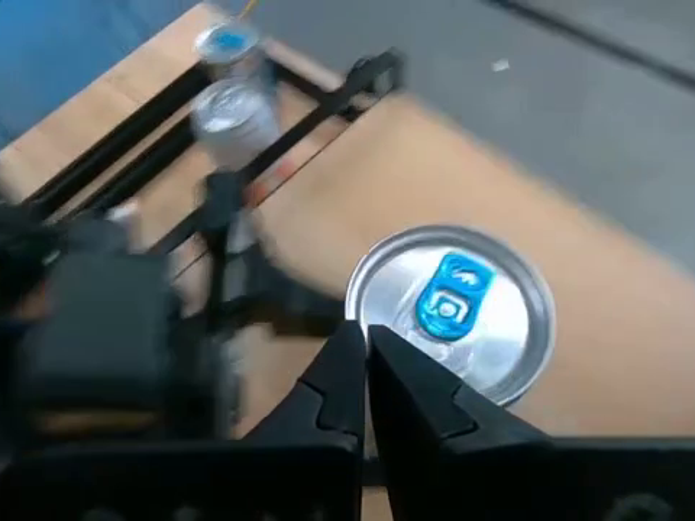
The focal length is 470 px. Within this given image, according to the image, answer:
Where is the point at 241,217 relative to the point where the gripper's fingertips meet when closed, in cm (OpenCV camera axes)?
(-5.3, -3.7, 9.1)

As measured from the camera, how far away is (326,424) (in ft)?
0.202

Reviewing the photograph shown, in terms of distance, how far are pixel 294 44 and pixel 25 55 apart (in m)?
1.113

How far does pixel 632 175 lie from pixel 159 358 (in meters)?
1.556

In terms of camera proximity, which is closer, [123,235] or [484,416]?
[484,416]

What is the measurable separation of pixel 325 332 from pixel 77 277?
10.8 cm

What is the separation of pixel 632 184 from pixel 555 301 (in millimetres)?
1350

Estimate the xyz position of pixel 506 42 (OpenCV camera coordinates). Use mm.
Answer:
(551, -760, 1645)

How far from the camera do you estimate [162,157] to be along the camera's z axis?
1.594ft

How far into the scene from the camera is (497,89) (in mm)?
1564

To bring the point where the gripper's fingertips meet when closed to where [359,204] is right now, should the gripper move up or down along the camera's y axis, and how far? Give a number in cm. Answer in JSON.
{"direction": "up", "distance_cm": 5.2}

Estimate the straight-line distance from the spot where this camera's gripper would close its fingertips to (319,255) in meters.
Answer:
0.164

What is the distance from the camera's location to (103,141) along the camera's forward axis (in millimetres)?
491

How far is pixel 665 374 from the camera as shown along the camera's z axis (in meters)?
0.228

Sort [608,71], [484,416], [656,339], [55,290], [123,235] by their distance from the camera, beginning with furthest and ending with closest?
[608,71] > [656,339] > [123,235] > [55,290] > [484,416]

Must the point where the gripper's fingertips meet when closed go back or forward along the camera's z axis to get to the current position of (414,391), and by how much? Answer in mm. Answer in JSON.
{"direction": "back", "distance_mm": 37}

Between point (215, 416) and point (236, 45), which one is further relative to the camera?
point (236, 45)

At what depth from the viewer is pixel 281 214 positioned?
0.932ft

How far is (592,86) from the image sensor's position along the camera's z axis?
1531 millimetres

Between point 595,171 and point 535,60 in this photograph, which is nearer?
point 595,171

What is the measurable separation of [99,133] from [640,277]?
52.9 cm

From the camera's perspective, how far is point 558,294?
0.817 feet

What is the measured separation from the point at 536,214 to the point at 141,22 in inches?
81.65

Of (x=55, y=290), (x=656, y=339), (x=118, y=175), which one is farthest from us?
(x=118, y=175)

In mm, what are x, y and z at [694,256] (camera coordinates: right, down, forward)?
(918, -9, 1264)

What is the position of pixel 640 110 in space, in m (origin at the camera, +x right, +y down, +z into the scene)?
(0.908, -0.465, 1.474)

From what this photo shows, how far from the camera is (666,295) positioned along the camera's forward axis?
243 millimetres
